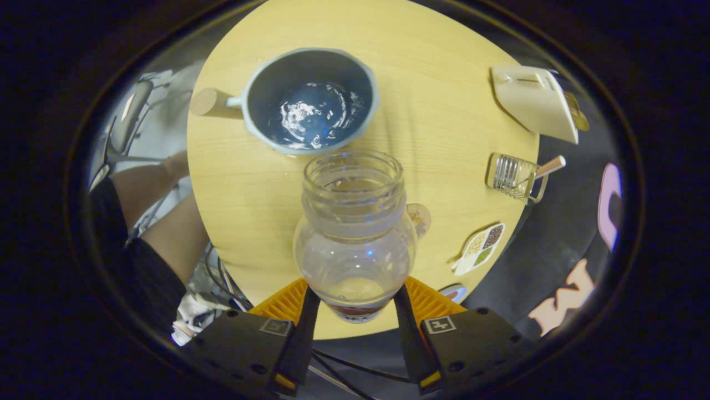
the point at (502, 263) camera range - 23 inches
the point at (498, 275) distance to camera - 22 inches
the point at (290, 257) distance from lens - 11 inches
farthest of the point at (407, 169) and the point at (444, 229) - the point at (444, 229)
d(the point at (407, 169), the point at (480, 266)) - 18 inches
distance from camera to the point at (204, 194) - 8 inches
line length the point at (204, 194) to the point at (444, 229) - 17 inches
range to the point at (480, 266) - 18 inches
